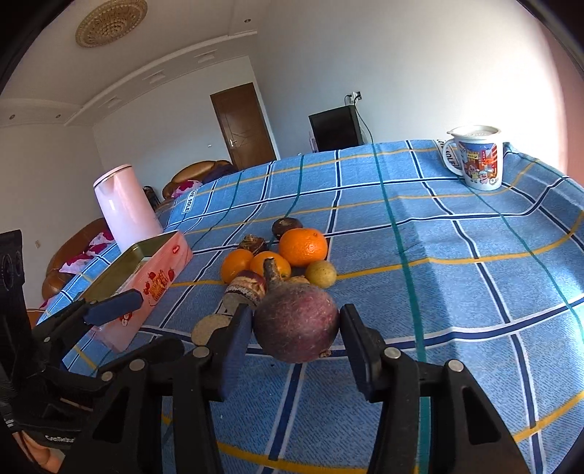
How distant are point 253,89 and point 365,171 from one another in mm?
4568

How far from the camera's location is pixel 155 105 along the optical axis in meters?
3.011

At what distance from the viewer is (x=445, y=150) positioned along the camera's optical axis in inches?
13.15

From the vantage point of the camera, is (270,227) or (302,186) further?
(302,186)

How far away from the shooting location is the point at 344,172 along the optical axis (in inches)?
16.06

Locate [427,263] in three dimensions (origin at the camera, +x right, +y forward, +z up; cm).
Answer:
(11.5, 17.0, -1.0)

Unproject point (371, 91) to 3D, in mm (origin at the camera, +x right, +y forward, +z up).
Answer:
(550, 1242, 1147)

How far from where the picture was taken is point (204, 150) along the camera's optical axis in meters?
3.783

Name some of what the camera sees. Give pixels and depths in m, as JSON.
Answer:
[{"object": "pink tin", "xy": [160, 277], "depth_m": 0.258}, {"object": "purple mangosteen", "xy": [295, 322], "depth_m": 0.101}, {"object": "counter", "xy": [456, 291], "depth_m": 0.137}]

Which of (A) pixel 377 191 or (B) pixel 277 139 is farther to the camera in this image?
(B) pixel 277 139

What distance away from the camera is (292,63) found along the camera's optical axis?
6.572 feet

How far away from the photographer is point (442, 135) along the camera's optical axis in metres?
0.915

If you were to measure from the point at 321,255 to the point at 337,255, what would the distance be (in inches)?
1.08

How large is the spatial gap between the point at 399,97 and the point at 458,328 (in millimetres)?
1493

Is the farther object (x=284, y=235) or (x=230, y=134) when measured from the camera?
(x=230, y=134)

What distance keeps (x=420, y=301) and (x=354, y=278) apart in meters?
0.064

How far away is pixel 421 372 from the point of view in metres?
0.065

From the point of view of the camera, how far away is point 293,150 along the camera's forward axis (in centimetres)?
341.1
